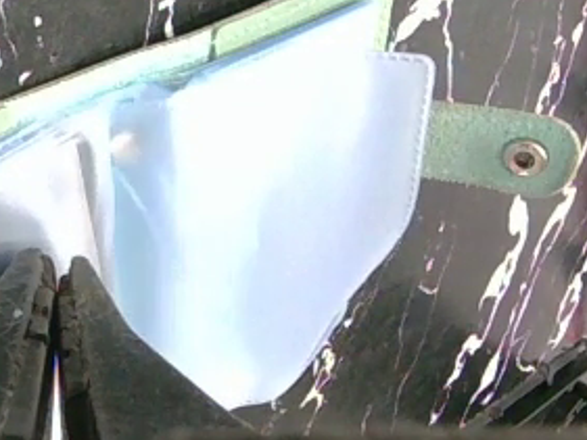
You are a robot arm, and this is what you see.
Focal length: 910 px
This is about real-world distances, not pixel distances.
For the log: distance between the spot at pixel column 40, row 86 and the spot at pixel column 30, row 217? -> Close to 2.1 cm.
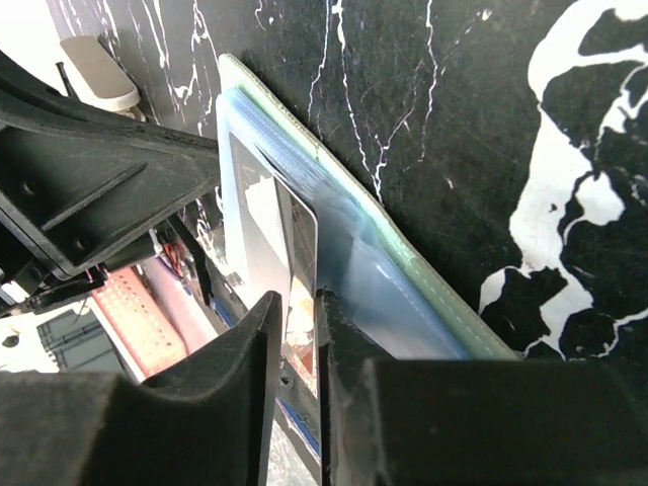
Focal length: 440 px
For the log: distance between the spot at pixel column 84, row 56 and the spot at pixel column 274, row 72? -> Close to 24.8 cm.
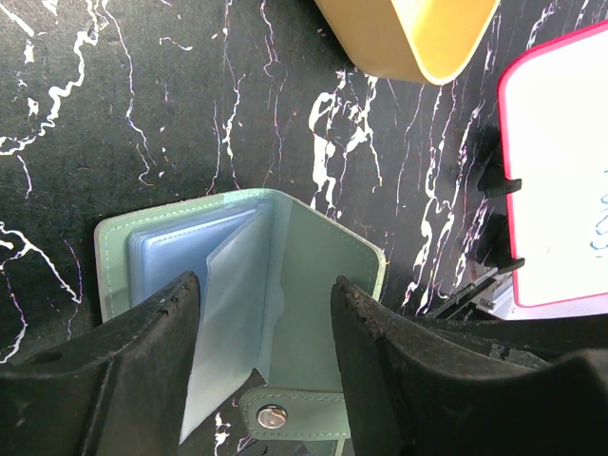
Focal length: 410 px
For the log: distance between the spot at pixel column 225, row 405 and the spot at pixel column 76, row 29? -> Close to 19.5 cm.
